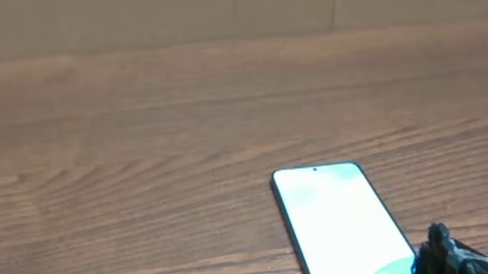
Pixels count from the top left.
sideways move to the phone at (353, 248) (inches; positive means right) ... 3.8
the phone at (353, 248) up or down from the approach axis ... down
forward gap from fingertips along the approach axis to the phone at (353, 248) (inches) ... 6.2
